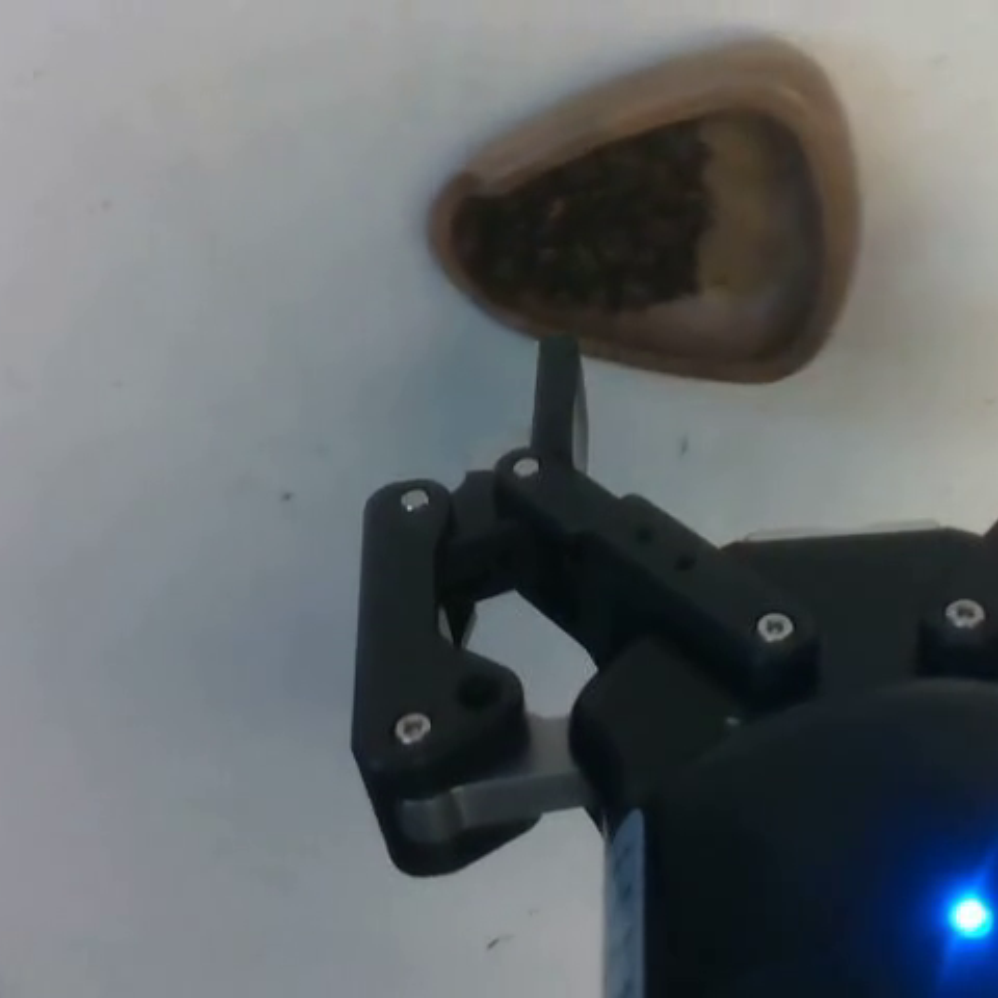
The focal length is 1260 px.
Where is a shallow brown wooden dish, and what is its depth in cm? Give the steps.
Pixel: (782, 240)
Edges: (431, 212), (855, 212)
Apparent span = 855 − 431 = 424 px
Physical span ≈ 9.8 cm
Depth = focal length × physical span ÷ apparent span = 1260 × 9.8 ÷ 424 = 29.1 cm
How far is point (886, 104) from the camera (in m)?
0.27
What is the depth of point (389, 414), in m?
0.34
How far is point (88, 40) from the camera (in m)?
0.29
